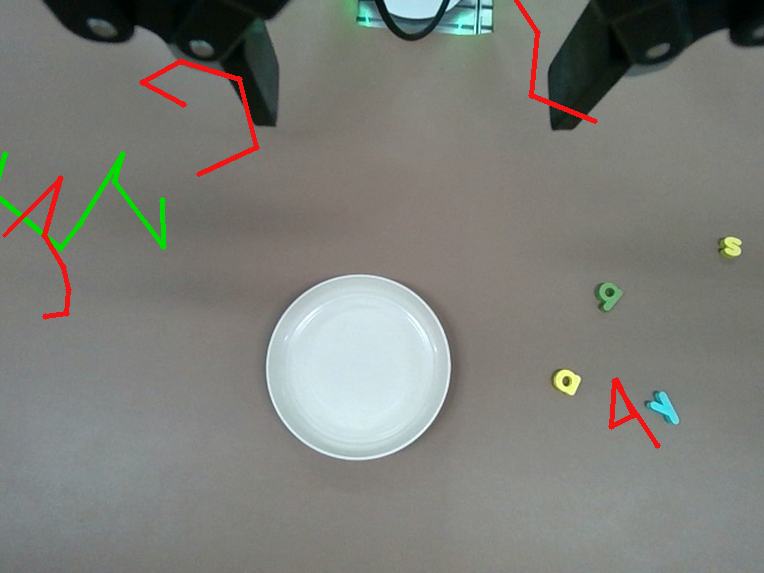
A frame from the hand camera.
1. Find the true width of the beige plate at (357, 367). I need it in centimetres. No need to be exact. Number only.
20
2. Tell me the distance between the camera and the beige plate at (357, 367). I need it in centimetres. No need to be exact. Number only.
52
